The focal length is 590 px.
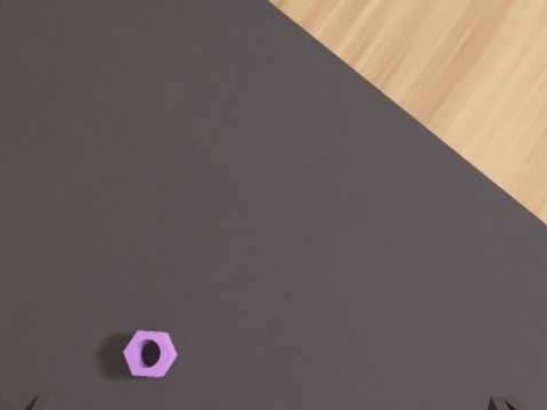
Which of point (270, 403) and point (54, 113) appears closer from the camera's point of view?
point (270, 403)

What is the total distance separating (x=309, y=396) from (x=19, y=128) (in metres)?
0.135

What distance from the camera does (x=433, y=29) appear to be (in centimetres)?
19.8

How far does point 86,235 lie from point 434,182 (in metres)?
0.114

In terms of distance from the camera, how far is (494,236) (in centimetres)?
17.8

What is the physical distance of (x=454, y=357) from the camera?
170 millimetres

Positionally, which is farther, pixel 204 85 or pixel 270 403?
pixel 204 85

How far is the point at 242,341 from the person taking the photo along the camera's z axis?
0.179 metres

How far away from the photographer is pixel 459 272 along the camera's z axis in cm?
17.6

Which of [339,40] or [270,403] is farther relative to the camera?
[339,40]

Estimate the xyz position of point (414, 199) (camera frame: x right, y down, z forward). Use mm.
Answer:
(44, -2, 184)

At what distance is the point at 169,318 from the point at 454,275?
88 mm

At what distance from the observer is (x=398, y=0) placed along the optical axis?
0.664ft

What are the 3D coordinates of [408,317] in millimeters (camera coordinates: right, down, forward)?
(40, 33, 175)

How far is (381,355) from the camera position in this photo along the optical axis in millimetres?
173

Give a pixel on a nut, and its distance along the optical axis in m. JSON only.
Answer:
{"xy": [137, 349], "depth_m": 0.178}

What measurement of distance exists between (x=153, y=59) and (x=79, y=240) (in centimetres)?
6.8

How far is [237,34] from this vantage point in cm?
20.7
